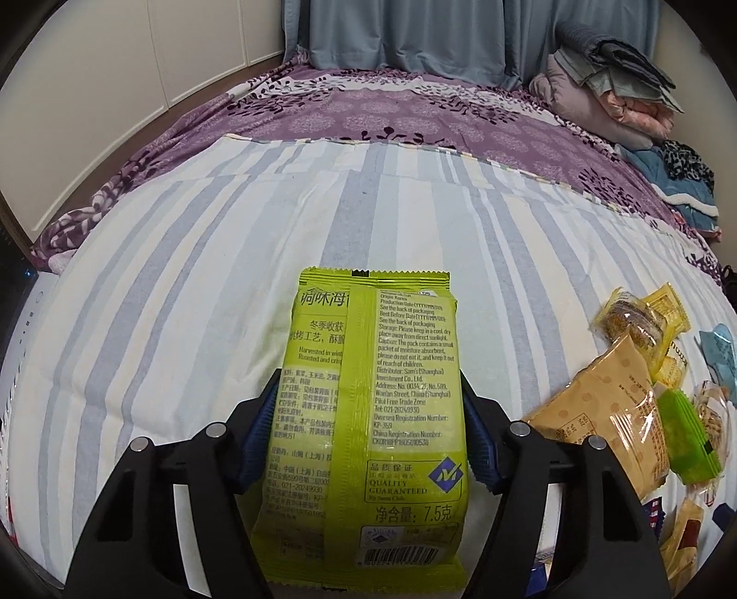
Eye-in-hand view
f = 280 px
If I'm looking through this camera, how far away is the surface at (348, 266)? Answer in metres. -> roughly 0.181 m
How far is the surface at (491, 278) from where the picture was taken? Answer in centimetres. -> roughly 17.9 cm
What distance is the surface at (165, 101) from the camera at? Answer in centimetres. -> roughly 40.4 cm
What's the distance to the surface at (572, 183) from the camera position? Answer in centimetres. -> roughly 44.4 cm
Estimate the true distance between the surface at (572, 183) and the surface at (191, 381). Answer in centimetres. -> roughly 68.7 cm
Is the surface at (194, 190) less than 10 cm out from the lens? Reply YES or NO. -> NO
